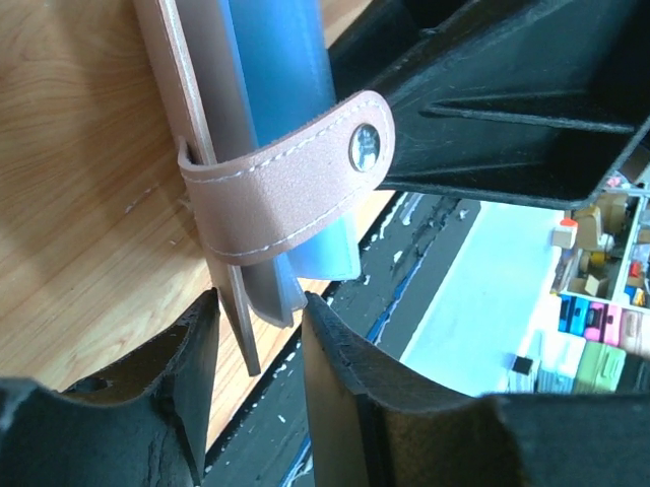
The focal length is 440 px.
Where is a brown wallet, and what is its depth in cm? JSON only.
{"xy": [270, 197], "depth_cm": 8.3}
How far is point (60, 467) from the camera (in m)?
0.035
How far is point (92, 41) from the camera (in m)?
0.134
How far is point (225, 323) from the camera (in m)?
0.199
